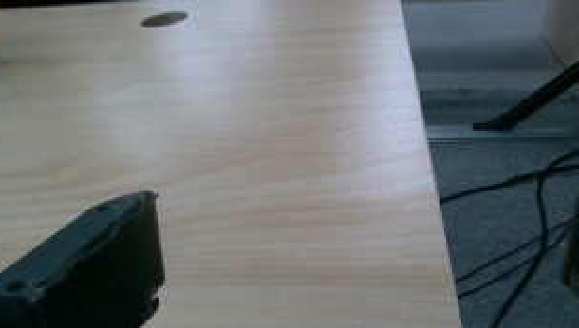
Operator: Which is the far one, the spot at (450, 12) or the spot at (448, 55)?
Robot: the spot at (450, 12)
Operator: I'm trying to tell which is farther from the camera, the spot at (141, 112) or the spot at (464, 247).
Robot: the spot at (464, 247)
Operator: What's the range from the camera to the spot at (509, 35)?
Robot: 193 cm
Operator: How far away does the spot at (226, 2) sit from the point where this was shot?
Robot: 49 cm
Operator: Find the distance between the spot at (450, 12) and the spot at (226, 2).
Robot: 214 cm
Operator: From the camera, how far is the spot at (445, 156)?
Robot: 125 cm
